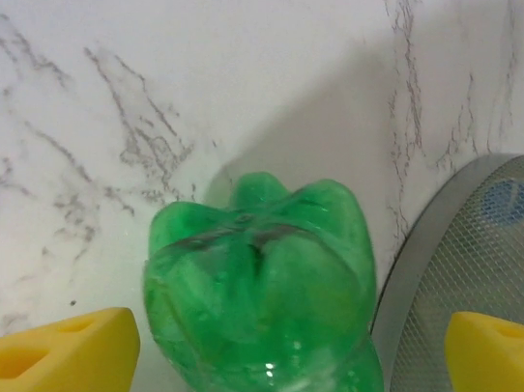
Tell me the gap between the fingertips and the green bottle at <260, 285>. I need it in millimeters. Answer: 25mm
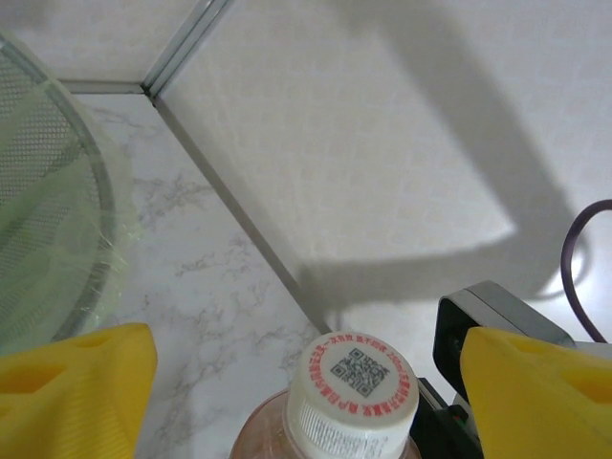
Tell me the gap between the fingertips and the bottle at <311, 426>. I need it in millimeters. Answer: 63mm
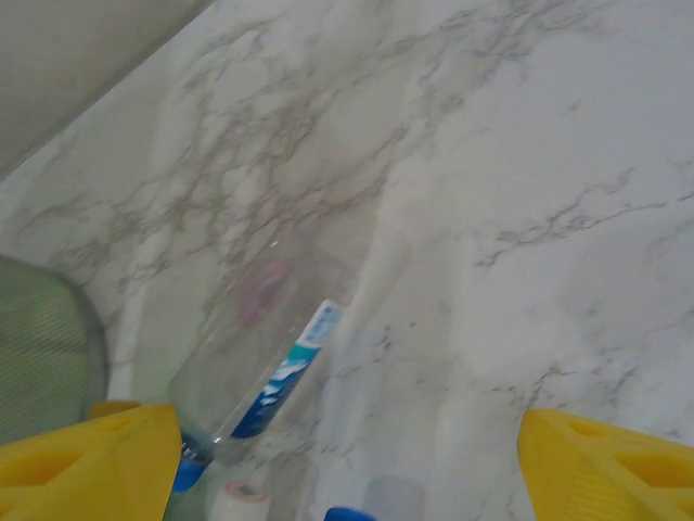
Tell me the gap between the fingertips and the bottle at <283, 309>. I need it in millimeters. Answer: 189mm
